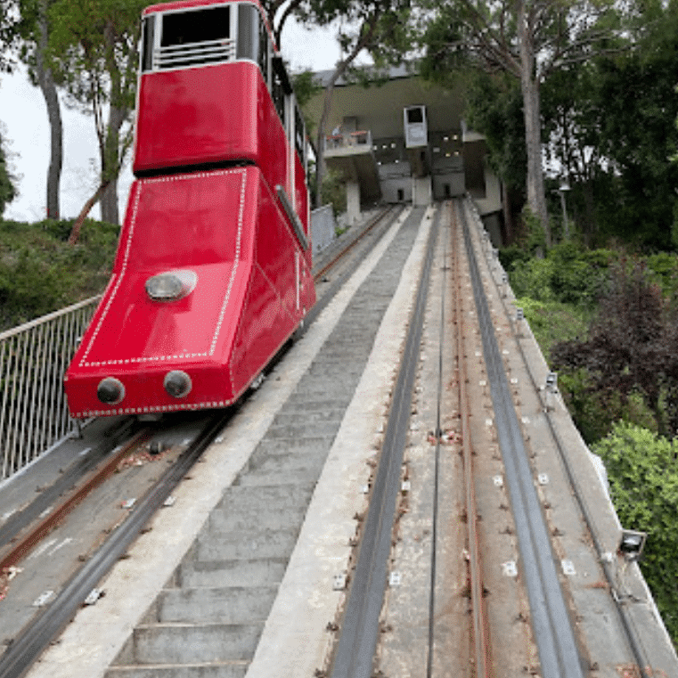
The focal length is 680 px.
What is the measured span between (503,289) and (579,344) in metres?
3.46

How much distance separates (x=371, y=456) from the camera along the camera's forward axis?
18.3 ft

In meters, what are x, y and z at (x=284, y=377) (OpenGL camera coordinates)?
(-0.65, -0.46, -8.10)

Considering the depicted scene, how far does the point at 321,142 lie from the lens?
24740 millimetres

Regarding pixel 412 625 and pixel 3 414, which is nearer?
pixel 412 625

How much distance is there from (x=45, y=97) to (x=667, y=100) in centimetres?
1853

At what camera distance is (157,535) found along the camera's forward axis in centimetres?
469

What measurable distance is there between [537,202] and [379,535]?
18.1 meters

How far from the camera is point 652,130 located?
22126mm

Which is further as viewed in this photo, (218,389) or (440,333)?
(440,333)

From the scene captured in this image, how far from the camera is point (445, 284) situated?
13.3m

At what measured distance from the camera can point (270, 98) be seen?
316 inches

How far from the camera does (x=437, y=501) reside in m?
4.73

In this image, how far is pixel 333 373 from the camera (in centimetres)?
806

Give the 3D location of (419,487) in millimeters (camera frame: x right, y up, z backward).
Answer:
(581, -1078, -4949)

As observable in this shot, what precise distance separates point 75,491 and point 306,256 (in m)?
5.66

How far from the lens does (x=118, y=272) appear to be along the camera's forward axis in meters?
6.93

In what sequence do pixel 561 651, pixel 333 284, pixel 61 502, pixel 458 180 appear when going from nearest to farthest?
pixel 561 651 → pixel 61 502 → pixel 333 284 → pixel 458 180

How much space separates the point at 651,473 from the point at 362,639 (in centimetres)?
345

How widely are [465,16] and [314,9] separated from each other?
4926 millimetres

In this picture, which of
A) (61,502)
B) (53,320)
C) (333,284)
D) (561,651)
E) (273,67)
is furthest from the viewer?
(333,284)

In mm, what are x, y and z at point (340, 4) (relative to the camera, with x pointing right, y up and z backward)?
(59, 11186, -22462)

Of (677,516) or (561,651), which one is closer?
(561,651)
